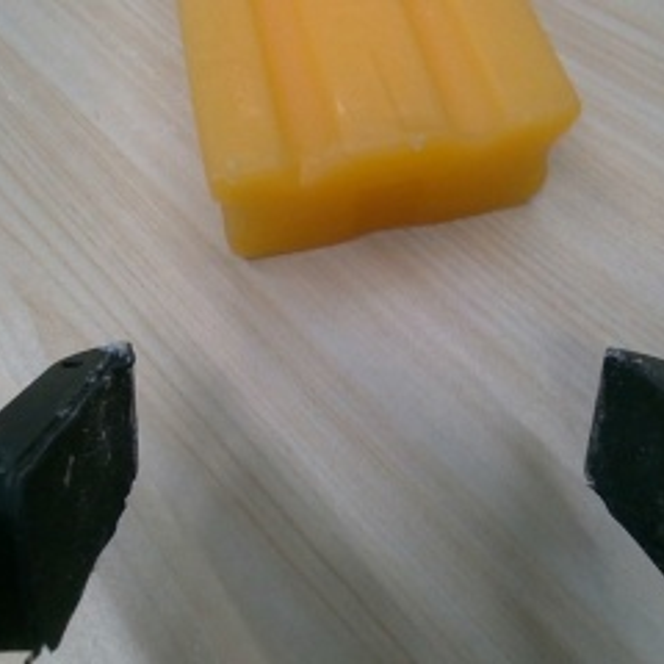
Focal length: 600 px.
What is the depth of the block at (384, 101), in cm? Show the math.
Physical size ≈ 7.3 cm
Endpoints: (196, 133), (565, 72)
Size in pixels = √((565 − 196)² + (133 − 72)²) = 374 px
Distance = focal length × physical size / size in pixels = 600 × 7.3 / 374 = 11.7 cm
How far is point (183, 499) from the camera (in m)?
0.119
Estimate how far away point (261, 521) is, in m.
0.116
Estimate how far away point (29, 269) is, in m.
0.141
